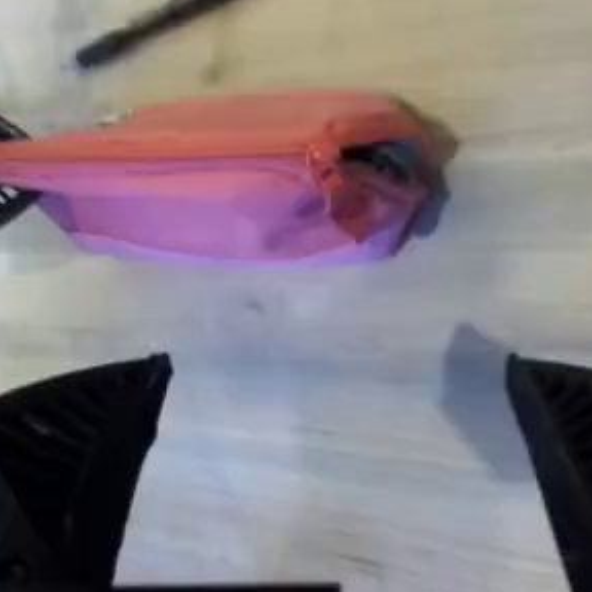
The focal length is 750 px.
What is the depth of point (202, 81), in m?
0.41
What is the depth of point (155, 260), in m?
0.42
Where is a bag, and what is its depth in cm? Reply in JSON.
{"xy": [278, 179], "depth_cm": 29.6}
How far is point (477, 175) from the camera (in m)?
0.34
